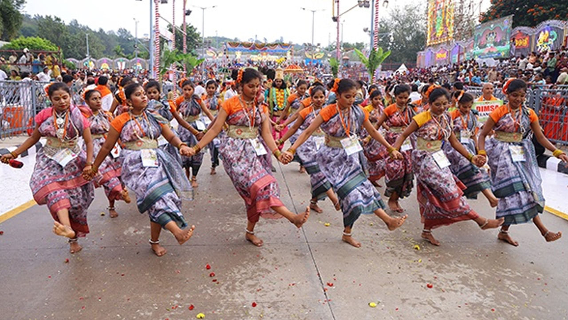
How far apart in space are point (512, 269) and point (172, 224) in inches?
118

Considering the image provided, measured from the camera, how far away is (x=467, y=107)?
604 cm

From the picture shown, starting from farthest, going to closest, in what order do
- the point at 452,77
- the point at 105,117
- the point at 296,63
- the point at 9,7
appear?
the point at 296,63 → the point at 9,7 → the point at 452,77 → the point at 105,117

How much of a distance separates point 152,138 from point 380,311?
8.19ft

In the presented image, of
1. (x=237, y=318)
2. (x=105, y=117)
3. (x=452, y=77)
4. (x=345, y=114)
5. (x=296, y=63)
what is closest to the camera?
(x=237, y=318)

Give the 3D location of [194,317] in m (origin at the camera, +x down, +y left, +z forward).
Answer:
(1.09, 0.62, 3.24)

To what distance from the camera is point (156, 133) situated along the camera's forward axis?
14.3ft

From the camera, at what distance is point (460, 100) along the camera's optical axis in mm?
6055

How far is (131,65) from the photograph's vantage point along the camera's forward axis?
176 feet

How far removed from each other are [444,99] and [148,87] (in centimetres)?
319

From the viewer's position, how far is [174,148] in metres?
5.89

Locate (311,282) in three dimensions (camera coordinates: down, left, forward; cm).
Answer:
(100, -22, 381)

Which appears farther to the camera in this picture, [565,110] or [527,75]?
[527,75]

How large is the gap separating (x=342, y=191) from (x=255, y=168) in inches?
34.5

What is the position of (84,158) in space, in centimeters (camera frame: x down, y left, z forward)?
(-2, 192, 452)

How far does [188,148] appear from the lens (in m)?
4.32

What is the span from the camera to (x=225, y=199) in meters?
6.54

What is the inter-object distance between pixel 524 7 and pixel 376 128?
86.8 feet

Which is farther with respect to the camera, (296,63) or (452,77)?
(296,63)

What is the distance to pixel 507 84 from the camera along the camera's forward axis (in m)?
4.88

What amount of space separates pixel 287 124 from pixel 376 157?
1591 millimetres

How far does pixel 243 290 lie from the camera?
3658 millimetres

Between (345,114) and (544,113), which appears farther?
(544,113)
